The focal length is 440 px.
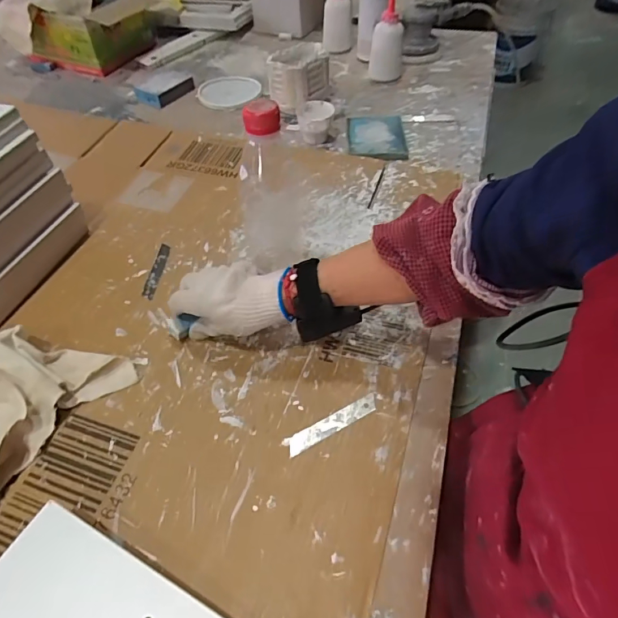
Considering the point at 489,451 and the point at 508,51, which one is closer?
the point at 489,451

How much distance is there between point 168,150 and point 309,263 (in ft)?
1.514

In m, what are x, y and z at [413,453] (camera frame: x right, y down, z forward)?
(0.097, 0.135, 0.407)

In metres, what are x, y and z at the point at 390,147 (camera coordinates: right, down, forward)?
(0.132, -0.263, 0.740)

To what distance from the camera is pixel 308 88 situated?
31.84 inches

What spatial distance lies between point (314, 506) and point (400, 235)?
0.244 m

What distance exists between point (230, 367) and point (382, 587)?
0.250 m

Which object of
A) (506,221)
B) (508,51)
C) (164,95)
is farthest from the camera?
(508,51)

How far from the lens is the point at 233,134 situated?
79.6 cm

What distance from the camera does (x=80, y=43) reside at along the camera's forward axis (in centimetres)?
91.4

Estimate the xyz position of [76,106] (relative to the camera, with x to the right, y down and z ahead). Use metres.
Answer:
(-0.483, -0.419, 0.918)

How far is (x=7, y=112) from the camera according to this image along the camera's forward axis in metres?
0.497

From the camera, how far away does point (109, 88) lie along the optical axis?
935 mm

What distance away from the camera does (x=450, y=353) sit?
1.582 feet

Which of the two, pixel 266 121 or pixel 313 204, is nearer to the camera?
pixel 266 121

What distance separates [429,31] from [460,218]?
0.830 meters

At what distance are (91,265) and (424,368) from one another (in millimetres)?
438

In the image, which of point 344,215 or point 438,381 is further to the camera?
point 344,215

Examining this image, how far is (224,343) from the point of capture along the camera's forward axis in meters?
0.490

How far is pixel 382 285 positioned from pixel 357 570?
23.8cm

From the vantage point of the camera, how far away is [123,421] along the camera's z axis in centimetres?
43.1

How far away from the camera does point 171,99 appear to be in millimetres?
880

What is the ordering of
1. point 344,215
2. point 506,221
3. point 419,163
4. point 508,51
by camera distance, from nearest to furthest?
1. point 506,221
2. point 344,215
3. point 419,163
4. point 508,51
